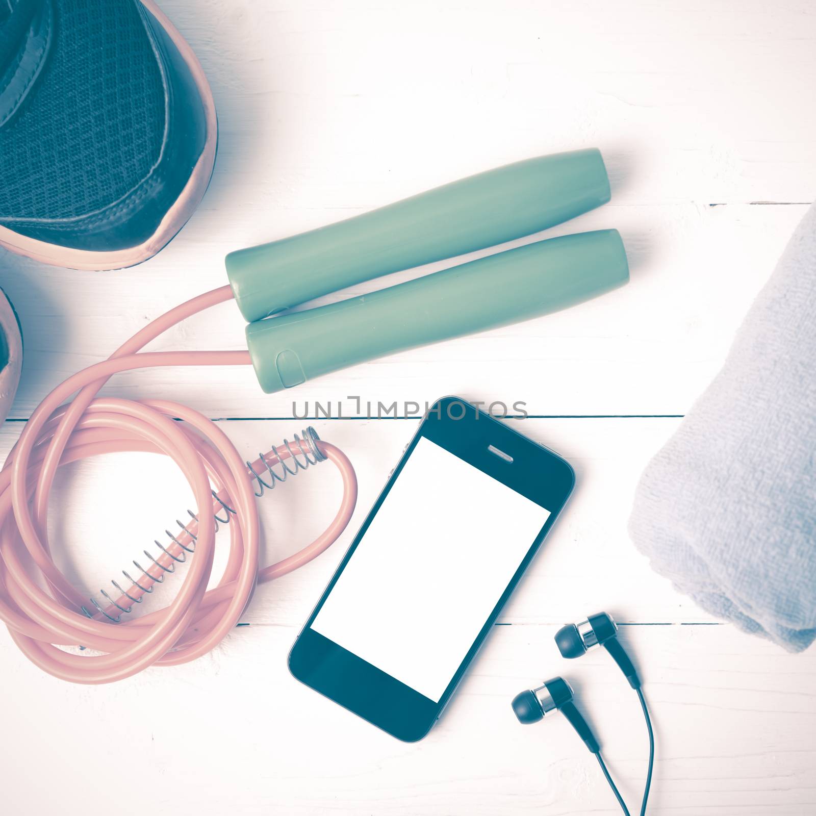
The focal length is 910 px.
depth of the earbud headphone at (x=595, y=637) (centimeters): 31.3
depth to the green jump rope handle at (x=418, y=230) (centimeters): 29.2
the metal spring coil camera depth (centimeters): 30.9
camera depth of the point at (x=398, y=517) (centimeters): 32.1
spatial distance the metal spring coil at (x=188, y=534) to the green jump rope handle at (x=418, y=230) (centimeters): 12.8
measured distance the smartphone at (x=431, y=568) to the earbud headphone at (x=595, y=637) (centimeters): 6.2
